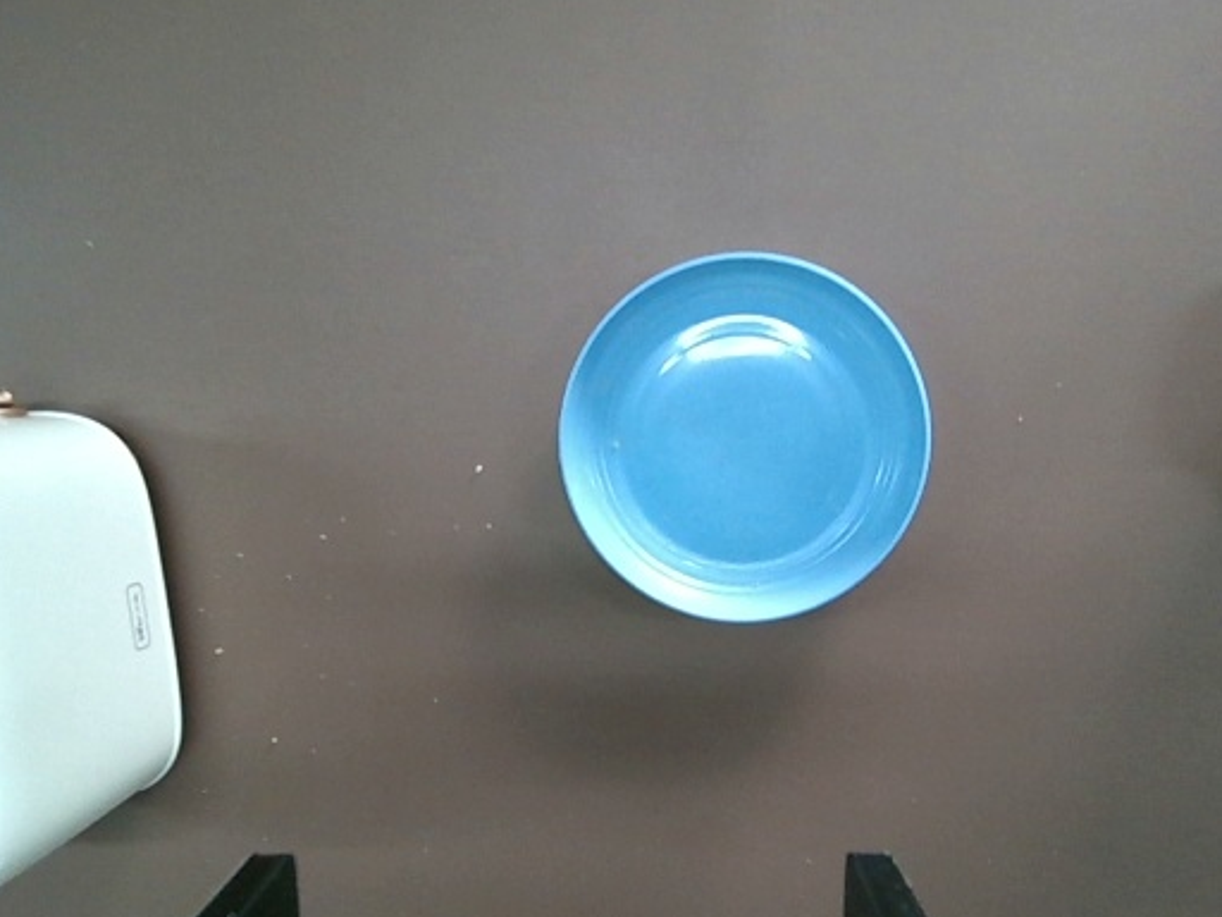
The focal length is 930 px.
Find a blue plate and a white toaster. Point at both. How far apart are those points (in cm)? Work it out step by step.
Blue plate: pixel (750, 431), depth ≈ 51.3 cm
White toaster: pixel (17, 638), depth ≈ 42.7 cm
Difference in the image plane ≈ 36.7 cm
Depth difference = 51.3 − 42.7 = 8.6 cm
Straight-line distance = √(difference in the image plane² + depth difference²) = √(36.7² + 8.6²) = 37.7 cm
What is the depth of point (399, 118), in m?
0.506
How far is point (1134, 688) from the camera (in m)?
0.527
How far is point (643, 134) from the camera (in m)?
0.499
